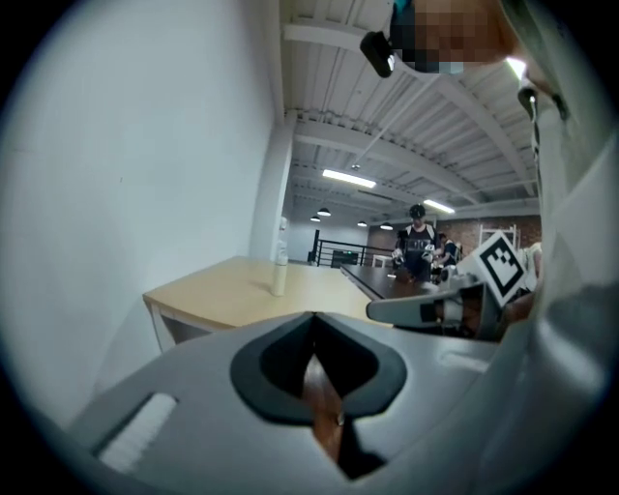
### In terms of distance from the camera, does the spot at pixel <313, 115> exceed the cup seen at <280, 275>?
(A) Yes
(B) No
A

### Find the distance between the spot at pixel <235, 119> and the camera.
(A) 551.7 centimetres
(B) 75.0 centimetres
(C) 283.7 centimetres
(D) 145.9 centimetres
B

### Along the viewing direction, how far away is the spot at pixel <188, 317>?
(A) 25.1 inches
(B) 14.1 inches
B

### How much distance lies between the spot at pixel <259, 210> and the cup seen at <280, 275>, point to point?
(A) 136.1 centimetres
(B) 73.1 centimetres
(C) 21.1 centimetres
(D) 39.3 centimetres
A

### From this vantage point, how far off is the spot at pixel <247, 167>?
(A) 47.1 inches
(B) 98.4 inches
A

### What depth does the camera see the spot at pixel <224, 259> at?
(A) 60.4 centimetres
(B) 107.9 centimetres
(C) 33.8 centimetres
B

